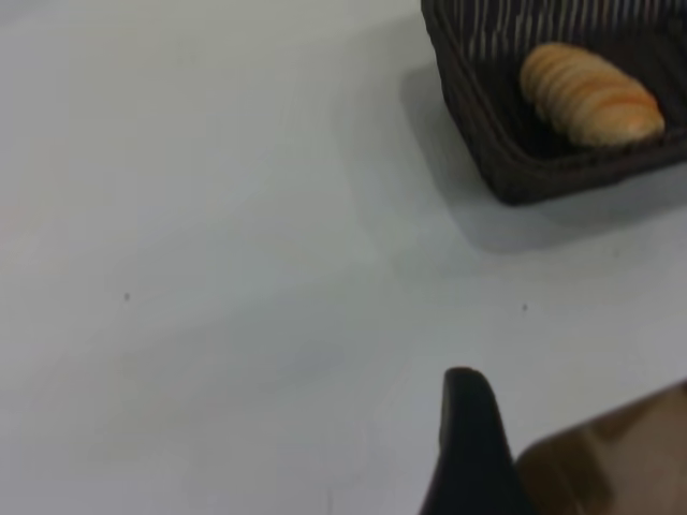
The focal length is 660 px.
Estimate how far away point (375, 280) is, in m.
0.505
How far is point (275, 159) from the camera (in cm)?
55.6
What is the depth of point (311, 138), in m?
0.566
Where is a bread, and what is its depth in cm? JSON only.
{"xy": [590, 96], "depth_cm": 46.5}
